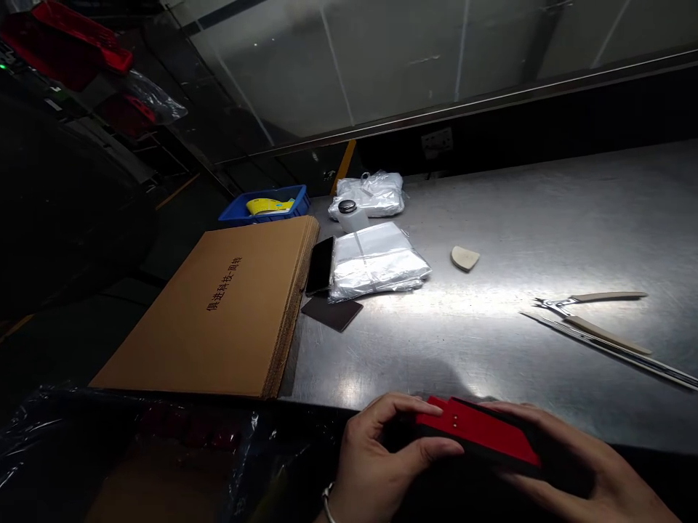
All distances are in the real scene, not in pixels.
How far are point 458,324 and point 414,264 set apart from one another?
0.481 ft

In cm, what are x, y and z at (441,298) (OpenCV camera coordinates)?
(15.7, 8.4, 39.7)

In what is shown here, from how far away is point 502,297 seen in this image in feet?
1.23

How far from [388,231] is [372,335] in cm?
28.0

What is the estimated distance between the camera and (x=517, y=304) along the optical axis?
365 millimetres

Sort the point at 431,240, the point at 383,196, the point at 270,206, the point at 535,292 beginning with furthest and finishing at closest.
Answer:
the point at 270,206
the point at 383,196
the point at 431,240
the point at 535,292

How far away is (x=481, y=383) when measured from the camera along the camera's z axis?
0.30m

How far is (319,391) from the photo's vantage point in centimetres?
33.4

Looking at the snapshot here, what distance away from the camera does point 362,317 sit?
401mm

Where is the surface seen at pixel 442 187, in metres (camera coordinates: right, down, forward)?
(0.242, -0.257, 0.613)

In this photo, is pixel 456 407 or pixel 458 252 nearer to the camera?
pixel 456 407

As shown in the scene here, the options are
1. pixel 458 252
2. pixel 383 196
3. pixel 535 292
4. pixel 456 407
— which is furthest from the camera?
pixel 383 196

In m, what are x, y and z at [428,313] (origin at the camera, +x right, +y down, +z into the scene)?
(0.130, 0.113, 0.382)

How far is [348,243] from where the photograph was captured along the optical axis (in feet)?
1.64

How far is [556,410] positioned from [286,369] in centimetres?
35.5

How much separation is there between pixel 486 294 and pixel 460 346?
122mm

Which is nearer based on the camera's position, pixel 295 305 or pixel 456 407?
pixel 456 407

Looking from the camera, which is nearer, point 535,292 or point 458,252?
point 535,292

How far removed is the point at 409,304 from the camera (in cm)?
40.1

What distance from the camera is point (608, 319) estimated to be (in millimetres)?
324

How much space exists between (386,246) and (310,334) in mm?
266

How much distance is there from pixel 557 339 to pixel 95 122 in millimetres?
3844

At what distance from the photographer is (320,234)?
588 millimetres
